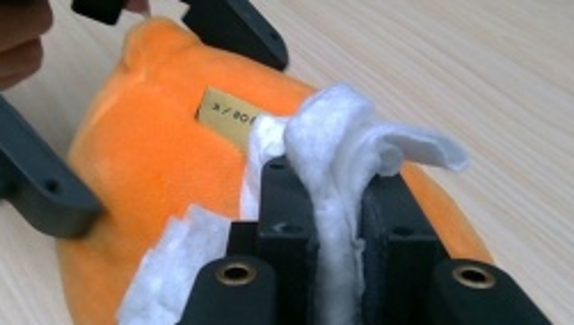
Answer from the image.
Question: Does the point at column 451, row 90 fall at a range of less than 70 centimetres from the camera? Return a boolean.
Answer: true

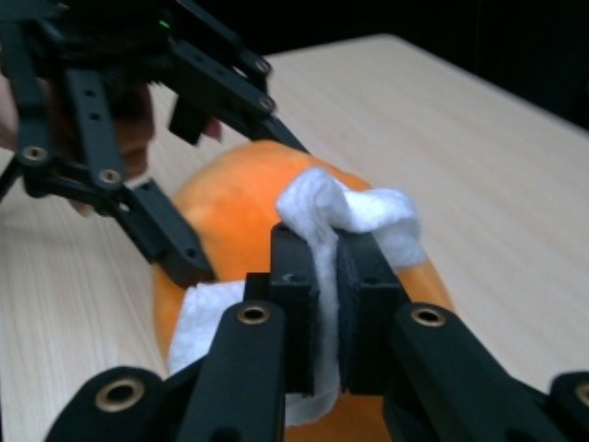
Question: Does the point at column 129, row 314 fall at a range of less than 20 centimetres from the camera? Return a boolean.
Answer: false

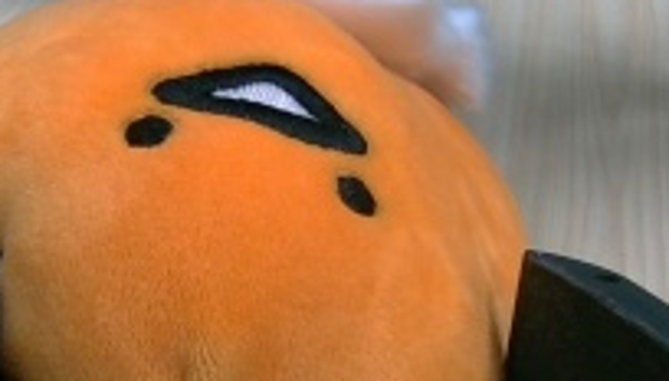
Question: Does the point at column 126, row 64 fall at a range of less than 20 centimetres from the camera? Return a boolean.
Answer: true

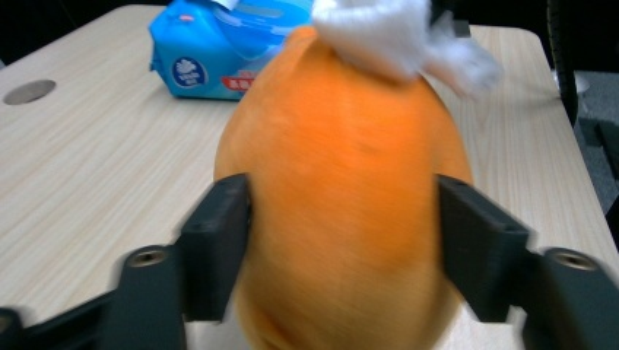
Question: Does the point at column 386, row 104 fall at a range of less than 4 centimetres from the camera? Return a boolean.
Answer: false

